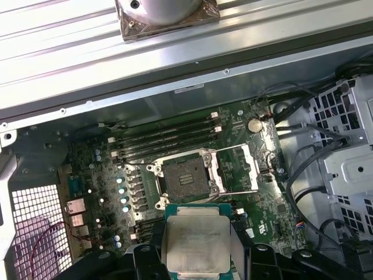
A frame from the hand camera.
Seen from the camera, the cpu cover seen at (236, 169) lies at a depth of 0.33 metres.
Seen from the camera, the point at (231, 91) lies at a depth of 0.27 metres.
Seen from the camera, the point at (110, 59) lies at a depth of 0.36 metres.
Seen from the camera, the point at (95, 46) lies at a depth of 0.37 metres.
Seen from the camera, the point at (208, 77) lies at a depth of 0.19 metres.
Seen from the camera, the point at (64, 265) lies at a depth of 0.27 metres.
